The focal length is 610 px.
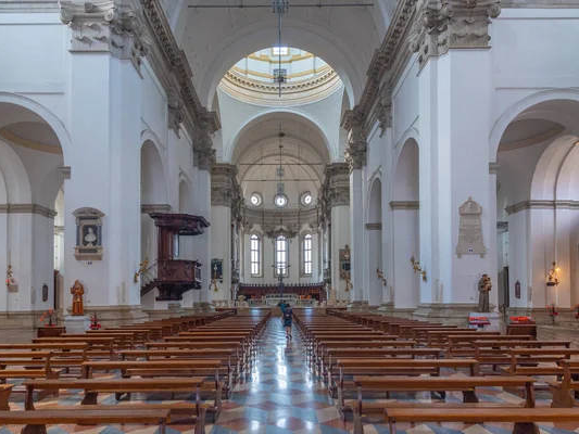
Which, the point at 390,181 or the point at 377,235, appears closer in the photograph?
the point at 390,181

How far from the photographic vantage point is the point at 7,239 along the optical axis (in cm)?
2040

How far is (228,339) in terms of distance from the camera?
9368 mm

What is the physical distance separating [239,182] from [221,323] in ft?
127

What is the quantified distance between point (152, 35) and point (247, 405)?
1450 centimetres

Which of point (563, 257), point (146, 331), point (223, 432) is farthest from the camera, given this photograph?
point (563, 257)

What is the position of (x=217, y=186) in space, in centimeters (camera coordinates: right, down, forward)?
(-470, -203, 3968)

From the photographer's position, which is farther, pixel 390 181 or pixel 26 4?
pixel 390 181

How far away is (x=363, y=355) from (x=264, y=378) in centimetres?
208

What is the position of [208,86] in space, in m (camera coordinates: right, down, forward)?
(-3.89, -6.25, 28.89)

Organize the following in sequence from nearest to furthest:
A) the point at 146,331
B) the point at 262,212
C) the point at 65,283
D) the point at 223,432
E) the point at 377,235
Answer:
the point at 223,432 < the point at 146,331 < the point at 65,283 < the point at 377,235 < the point at 262,212

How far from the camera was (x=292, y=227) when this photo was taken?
2263 inches

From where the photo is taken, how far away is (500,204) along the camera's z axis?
29.8 meters

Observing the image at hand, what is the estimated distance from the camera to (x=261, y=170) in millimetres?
56557

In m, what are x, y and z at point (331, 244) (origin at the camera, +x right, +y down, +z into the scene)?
(2.80, 1.83, 40.18)

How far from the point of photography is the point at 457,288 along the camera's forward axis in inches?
565

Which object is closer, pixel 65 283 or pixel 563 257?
pixel 65 283

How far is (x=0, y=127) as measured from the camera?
1727 centimetres

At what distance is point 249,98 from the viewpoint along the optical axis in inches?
1626

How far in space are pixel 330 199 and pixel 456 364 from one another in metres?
34.8

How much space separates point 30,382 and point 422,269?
1265cm

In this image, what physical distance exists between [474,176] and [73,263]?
9.83 m

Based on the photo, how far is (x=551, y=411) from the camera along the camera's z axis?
12.3 feet
